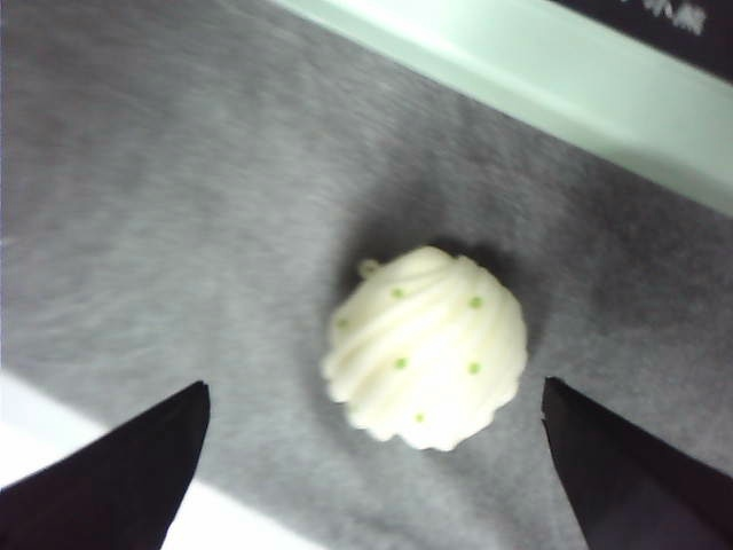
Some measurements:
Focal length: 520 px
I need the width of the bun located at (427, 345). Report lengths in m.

Somewhere near 0.056 m.

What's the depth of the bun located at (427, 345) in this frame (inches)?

5.3 in, roughly.

